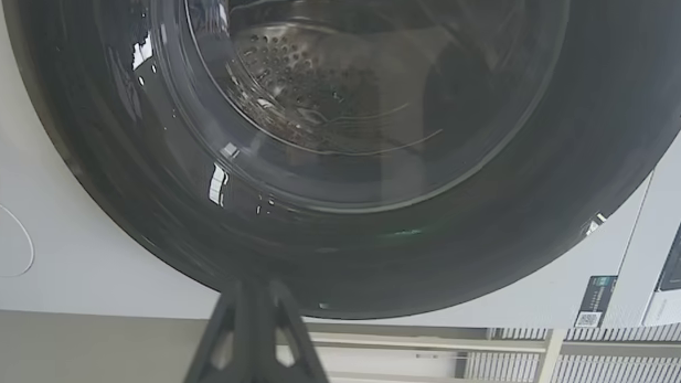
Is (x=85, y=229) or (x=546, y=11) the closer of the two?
(x=546, y=11)

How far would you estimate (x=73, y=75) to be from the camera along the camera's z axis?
0.37 m

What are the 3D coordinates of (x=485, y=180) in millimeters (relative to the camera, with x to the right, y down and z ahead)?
(108, -7, 430)

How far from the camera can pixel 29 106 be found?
43.2 centimetres

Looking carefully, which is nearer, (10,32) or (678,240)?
(10,32)

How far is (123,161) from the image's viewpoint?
40.4 centimetres

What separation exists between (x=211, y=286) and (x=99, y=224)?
0.441ft

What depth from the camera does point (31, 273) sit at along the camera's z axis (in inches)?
21.04

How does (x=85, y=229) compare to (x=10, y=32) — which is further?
(x=85, y=229)

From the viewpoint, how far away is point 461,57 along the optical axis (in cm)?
40.6

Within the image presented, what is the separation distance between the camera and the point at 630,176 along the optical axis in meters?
0.39

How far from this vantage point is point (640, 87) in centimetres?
37.1

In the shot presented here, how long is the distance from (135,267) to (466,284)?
12.36 inches

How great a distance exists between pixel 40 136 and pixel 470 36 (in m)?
0.36

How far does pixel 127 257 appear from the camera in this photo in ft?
1.70

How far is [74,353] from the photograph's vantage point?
814mm

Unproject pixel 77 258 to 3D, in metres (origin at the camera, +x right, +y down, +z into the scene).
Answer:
(-0.266, 0.070, 0.520)

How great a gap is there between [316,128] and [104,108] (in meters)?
0.17

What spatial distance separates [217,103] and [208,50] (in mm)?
44

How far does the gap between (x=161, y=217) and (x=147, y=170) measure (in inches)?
1.66

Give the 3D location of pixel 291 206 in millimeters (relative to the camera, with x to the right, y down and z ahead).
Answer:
(-41, 14, 450)
